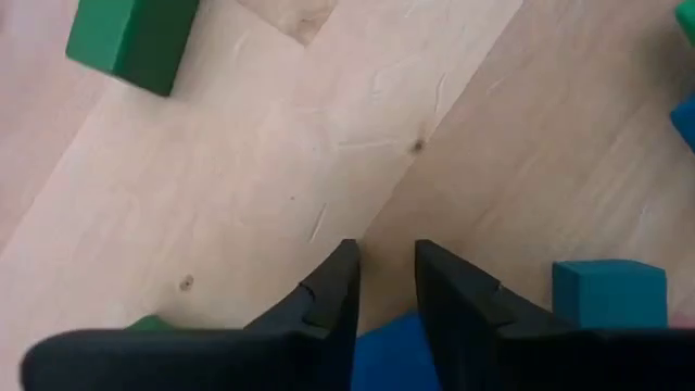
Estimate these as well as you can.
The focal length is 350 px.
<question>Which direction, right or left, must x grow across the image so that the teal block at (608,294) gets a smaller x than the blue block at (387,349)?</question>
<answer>left</answer>
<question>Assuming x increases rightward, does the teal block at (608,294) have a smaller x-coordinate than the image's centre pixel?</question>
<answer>no</answer>
